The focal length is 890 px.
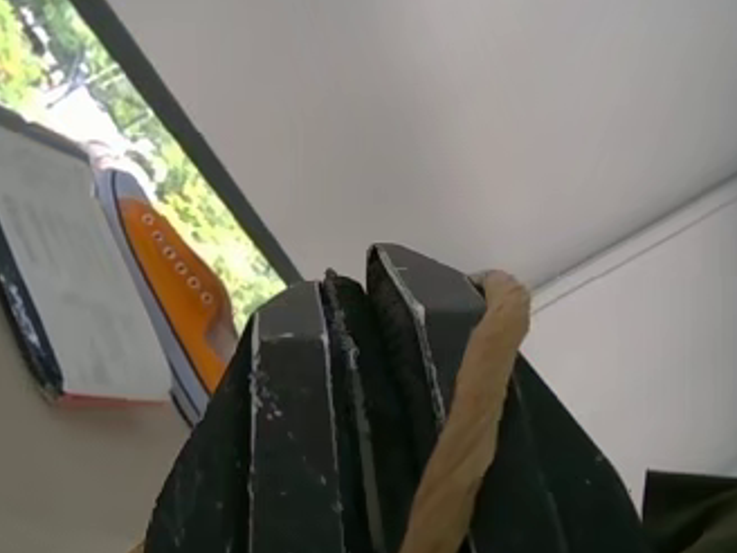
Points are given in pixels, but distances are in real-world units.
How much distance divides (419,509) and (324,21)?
0.958 m

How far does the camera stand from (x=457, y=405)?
0.210ft

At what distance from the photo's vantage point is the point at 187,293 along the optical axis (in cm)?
79.6

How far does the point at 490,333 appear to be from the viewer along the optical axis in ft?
0.231

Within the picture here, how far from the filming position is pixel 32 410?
0.465 m

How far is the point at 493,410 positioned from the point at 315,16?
3.108 ft

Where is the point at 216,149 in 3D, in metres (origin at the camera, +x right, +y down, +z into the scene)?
(-0.179, -0.151, 1.039)

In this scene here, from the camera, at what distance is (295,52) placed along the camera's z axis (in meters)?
0.986

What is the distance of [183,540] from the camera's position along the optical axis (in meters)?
0.060

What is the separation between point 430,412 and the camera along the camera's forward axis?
6.5cm

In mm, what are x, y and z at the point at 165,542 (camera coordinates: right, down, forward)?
(-14, 18, 60)

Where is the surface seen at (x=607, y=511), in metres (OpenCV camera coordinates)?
(0.016, 0.016, 0.062)

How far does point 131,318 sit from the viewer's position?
0.623 m

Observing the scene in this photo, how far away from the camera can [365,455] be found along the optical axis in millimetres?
64

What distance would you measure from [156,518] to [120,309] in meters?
0.571

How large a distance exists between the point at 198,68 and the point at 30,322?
0.528 m
